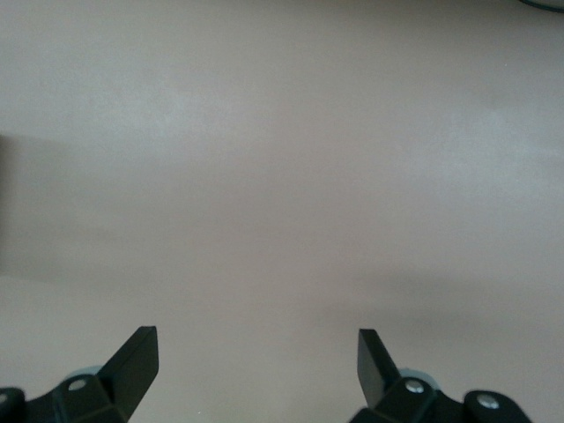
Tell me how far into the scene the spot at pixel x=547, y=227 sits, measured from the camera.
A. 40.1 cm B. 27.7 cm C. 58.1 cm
C.
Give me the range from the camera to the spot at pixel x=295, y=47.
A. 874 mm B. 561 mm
B.
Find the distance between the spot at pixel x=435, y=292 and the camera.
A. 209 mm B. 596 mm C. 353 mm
B.
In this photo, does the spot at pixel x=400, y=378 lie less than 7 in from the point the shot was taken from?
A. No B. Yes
B.
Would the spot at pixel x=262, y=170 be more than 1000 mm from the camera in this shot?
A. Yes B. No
B.
